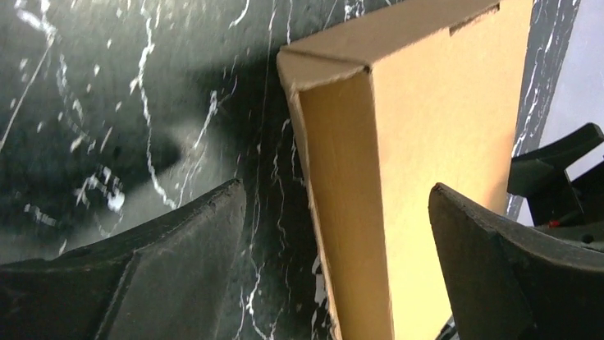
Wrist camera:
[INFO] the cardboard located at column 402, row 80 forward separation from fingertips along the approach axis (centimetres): 4.1
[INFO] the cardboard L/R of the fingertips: right
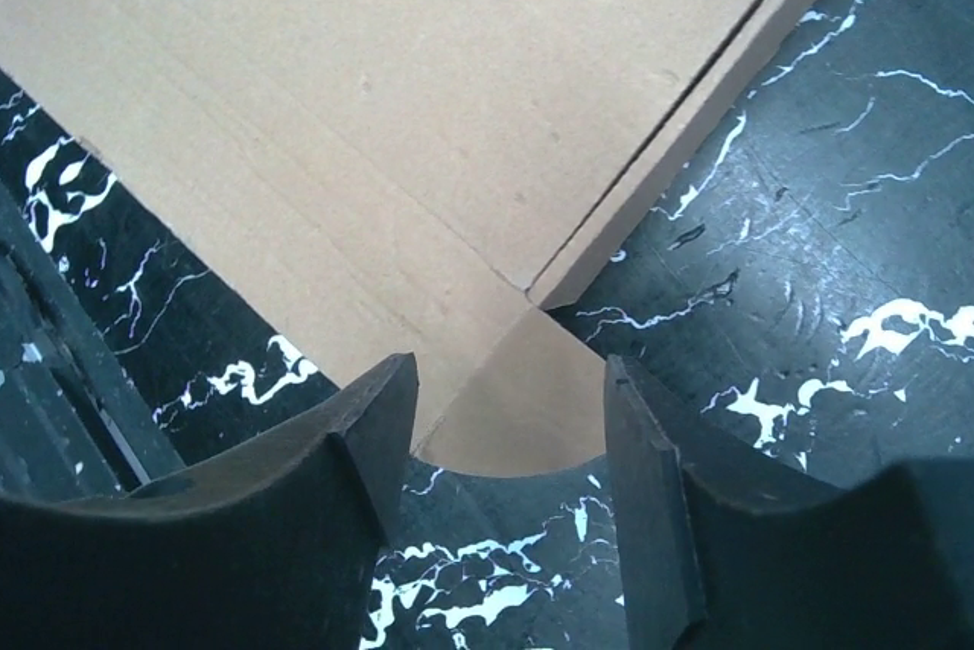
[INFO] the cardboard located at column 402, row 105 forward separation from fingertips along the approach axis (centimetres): 8.4
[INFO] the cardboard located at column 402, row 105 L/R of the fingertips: left
